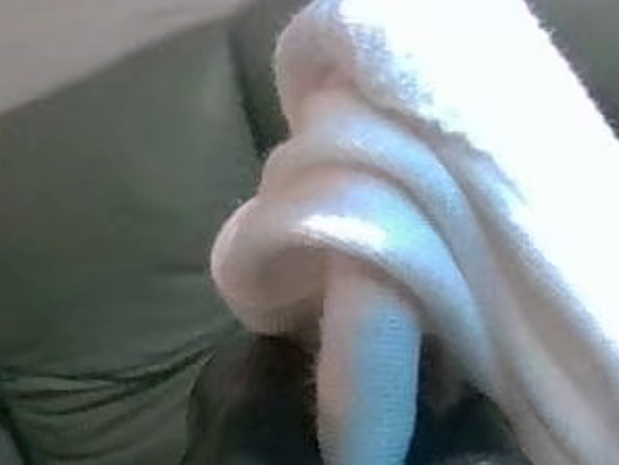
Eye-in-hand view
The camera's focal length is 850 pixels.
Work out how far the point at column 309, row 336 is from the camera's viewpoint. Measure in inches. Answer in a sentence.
The point at column 309, row 336 lies at roughly 3.1 in from the camera.
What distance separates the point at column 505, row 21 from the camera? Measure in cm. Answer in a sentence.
The camera is separated from the point at column 505, row 21 by 7.8 cm.
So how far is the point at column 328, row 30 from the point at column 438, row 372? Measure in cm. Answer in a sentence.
The point at column 328, row 30 and the point at column 438, row 372 sit about 3.1 cm from each other.
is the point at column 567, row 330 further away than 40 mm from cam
Yes.
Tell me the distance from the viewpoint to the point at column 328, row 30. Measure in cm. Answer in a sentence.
Seen from the camera, the point at column 328, row 30 lies at a depth of 7.2 cm.
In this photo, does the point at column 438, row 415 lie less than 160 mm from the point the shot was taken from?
Yes.
